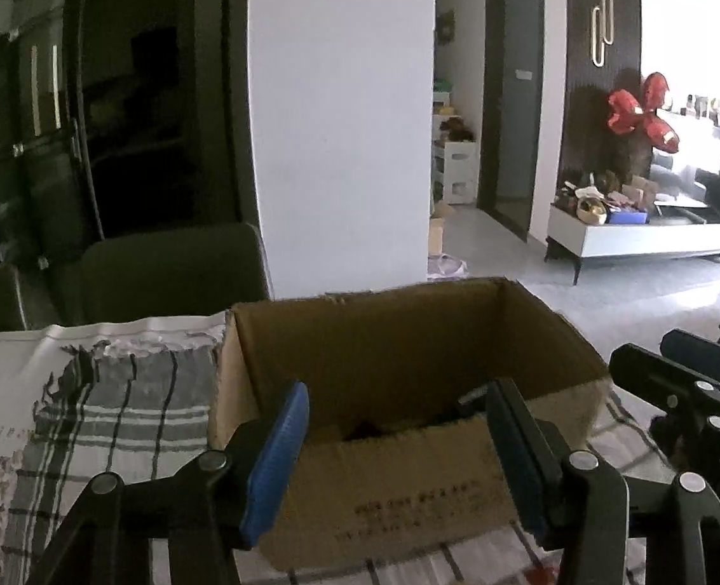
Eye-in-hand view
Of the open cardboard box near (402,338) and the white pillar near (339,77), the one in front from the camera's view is the open cardboard box.
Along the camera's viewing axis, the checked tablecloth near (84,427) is 355 mm out.
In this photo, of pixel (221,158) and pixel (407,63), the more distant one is pixel (221,158).
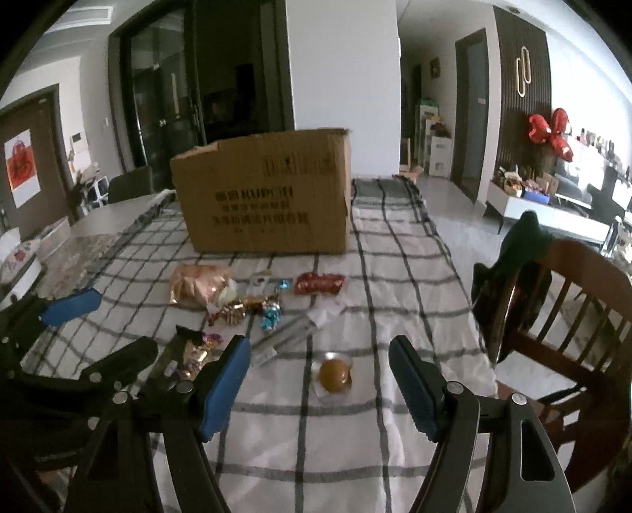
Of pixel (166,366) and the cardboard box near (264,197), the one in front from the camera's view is pixel (166,366).
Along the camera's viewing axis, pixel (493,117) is 1524 mm out.
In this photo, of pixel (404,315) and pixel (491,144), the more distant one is pixel (491,144).
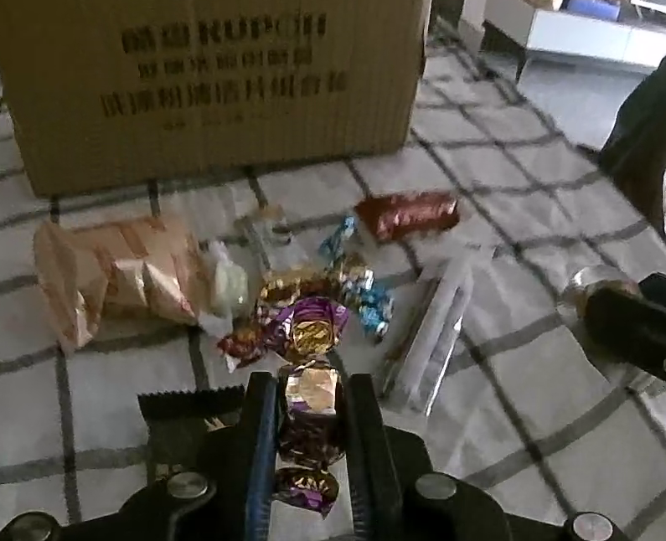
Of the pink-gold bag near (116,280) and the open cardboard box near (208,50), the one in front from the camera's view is the pink-gold bag.
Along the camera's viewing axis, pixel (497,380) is 212 mm out.
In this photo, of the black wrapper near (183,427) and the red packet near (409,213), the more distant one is the red packet.
